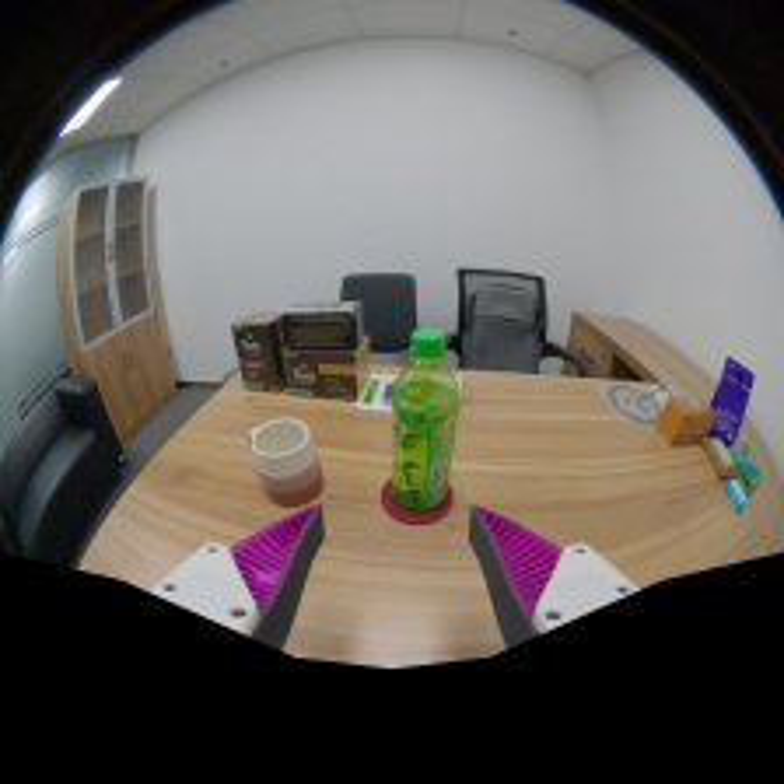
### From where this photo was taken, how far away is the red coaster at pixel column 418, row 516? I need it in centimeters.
32.7

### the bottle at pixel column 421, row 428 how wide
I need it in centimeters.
5.8

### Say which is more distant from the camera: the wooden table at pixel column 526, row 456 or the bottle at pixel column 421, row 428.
wooden table

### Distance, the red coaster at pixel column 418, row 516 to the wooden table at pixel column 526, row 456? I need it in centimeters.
19.2

